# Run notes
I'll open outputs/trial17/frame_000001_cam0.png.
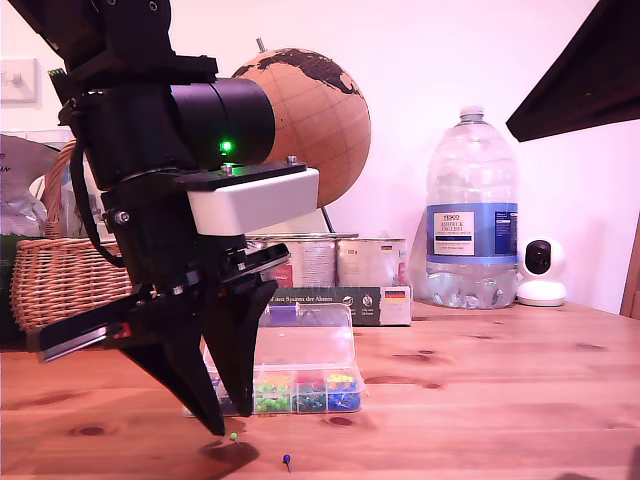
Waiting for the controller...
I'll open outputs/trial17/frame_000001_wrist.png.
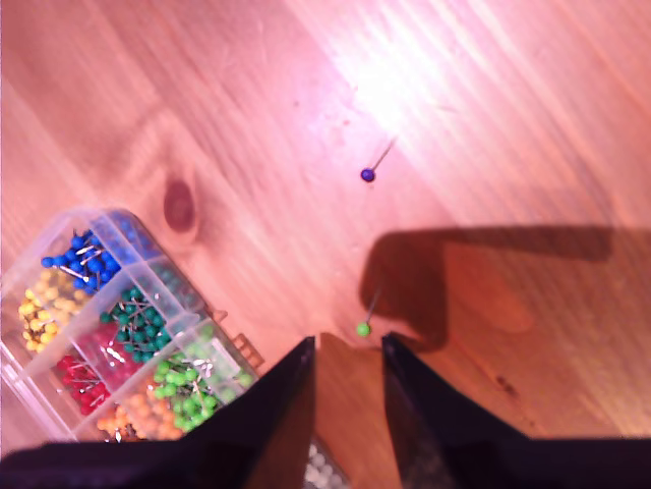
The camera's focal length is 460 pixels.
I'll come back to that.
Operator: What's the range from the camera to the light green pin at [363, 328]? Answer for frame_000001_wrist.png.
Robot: 13.3cm
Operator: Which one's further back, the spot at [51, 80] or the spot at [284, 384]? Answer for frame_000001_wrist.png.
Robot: the spot at [51, 80]
